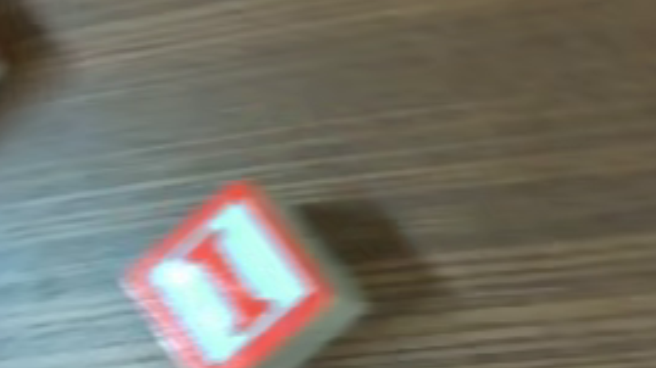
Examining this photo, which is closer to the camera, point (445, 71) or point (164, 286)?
point (164, 286)

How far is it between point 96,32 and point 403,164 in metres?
0.086

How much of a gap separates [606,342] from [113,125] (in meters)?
0.125

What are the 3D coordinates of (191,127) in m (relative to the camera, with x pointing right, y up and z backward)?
(-0.032, 0.013, -0.192)

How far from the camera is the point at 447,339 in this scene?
16.6 centimetres

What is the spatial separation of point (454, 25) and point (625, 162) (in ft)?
0.160

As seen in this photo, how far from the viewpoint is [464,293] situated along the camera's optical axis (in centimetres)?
16.7

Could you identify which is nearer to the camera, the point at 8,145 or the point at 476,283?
the point at 476,283

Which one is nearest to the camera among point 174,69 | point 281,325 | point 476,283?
point 281,325

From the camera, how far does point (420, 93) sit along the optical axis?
0.178 metres

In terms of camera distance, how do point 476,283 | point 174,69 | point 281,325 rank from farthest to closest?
point 174,69, point 476,283, point 281,325

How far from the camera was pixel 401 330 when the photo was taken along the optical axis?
16.9 cm

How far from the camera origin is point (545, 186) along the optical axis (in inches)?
6.58

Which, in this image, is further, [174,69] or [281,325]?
[174,69]

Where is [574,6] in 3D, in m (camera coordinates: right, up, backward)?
(0.055, 0.039, -0.173)

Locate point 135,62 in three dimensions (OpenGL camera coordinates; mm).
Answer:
(-46, 29, -199)

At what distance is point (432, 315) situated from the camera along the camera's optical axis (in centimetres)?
16.8

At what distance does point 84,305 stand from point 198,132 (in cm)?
4.9

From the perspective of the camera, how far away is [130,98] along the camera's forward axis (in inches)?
7.77

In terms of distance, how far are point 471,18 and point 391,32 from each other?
0.019 m

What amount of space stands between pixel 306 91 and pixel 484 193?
0.157 feet

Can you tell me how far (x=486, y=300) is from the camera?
16.5 cm

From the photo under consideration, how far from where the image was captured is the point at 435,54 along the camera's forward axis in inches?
7.06
